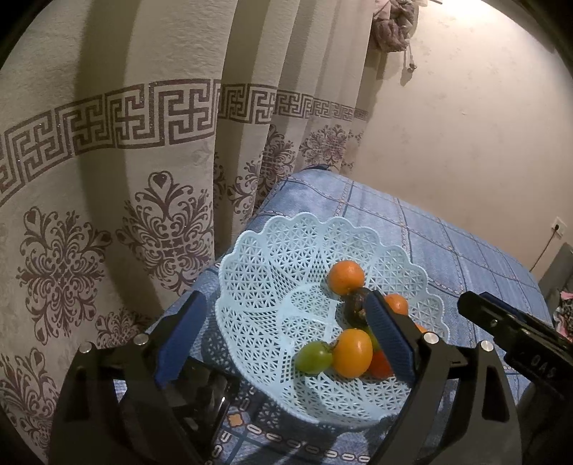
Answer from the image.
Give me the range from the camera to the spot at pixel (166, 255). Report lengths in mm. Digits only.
189
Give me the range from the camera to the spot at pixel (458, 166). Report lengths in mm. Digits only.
826
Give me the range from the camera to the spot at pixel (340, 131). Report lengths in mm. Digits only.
644
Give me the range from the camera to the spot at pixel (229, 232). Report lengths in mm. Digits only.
308
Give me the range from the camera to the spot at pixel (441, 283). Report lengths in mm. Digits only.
273
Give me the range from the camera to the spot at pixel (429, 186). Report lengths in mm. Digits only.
953
